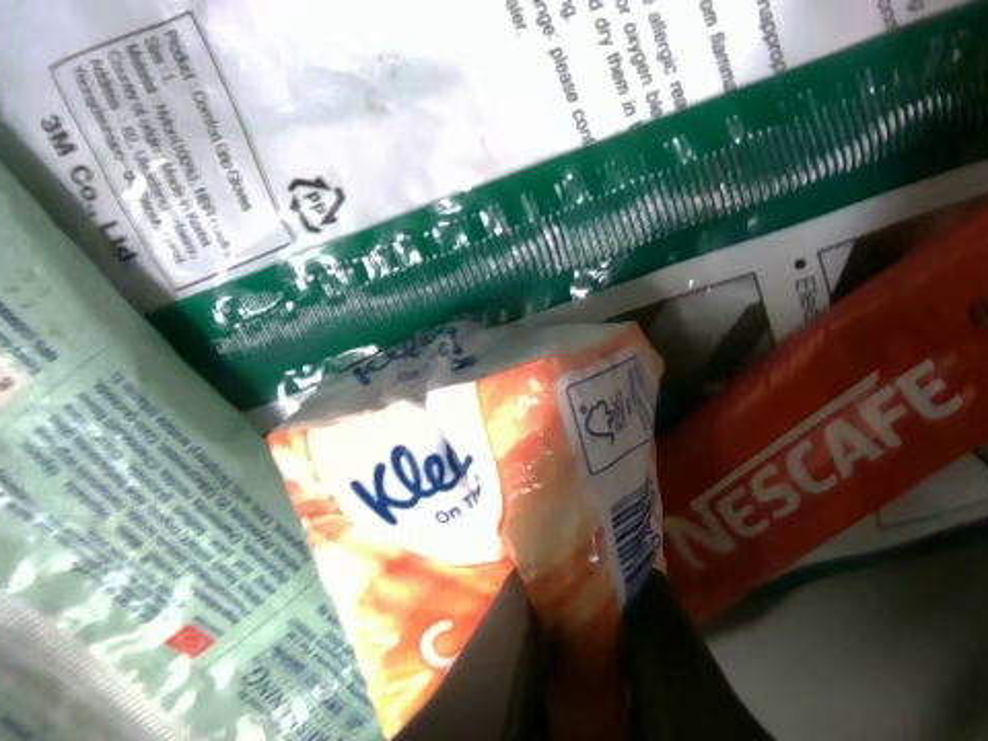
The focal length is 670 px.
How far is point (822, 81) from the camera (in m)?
0.089
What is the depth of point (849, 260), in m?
0.094
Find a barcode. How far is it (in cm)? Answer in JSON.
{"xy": [632, 511], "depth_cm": 8.2}
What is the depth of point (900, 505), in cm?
10.8
